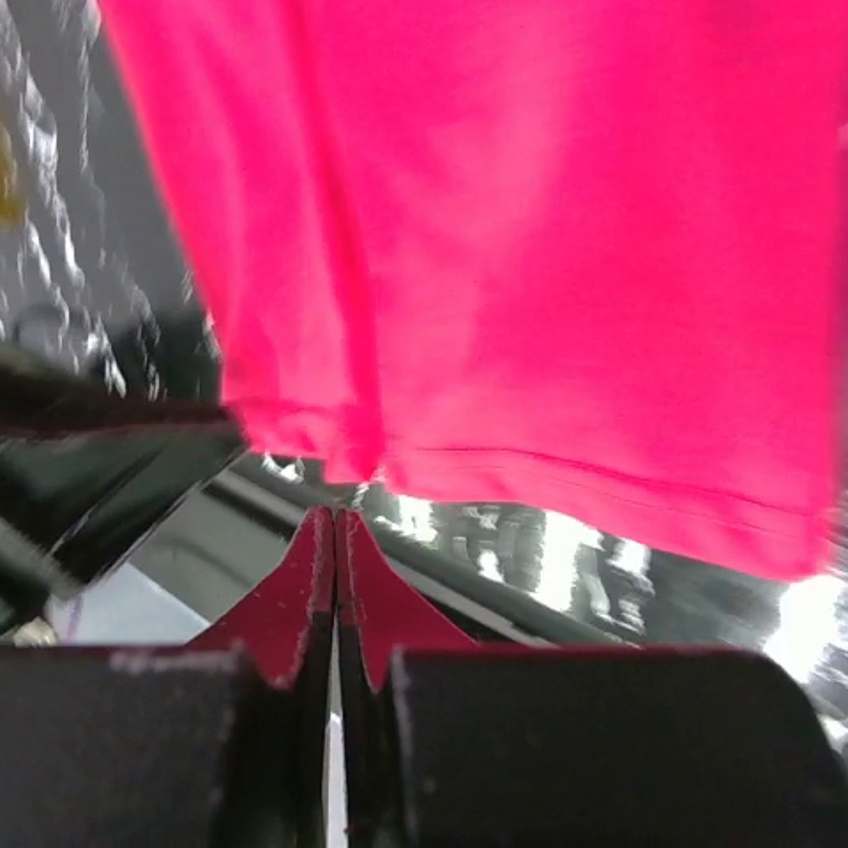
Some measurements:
the pink cloth at (x=530, y=251) forward distance from tips along the gripper's axis: 6 cm
side offset from the gripper to the pink cloth at (x=530, y=251): 5 cm to the right
